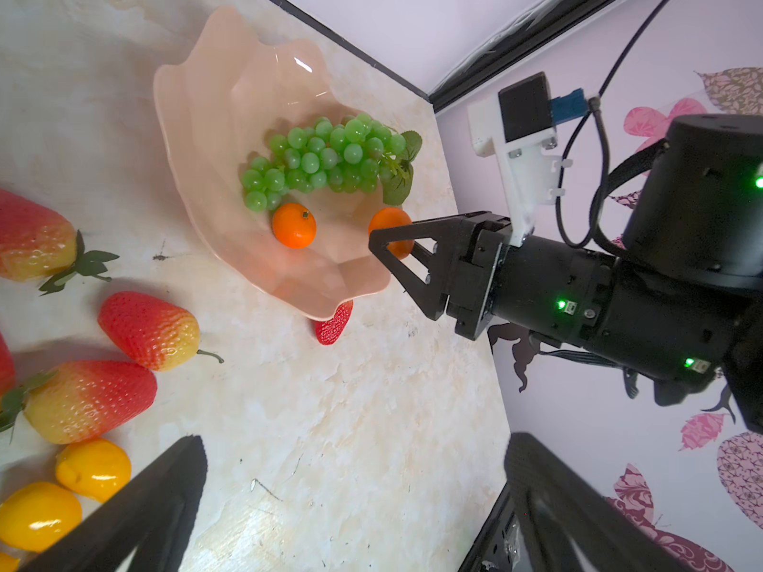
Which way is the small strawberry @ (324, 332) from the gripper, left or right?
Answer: From the hand's current position, the small strawberry @ (324, 332) is to the left.
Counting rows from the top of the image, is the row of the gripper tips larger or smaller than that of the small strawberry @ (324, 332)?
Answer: The row number is larger for the gripper tips.
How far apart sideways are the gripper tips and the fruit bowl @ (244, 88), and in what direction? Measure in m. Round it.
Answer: To line the gripper up with the fruit bowl, it needs to move 0.10 meters left.
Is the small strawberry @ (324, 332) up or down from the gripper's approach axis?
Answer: To aim directly at the small strawberry @ (324, 332), the end effector must shift, in its own frame, down.
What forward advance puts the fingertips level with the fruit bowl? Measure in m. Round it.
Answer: Moving straight along its axis, the tool tip reaches the level of the fruit bowl after 0.27 meters.
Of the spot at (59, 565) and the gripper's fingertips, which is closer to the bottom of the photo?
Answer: The spot at (59, 565) is nearer the bottom of the photo than the gripper's fingertips.
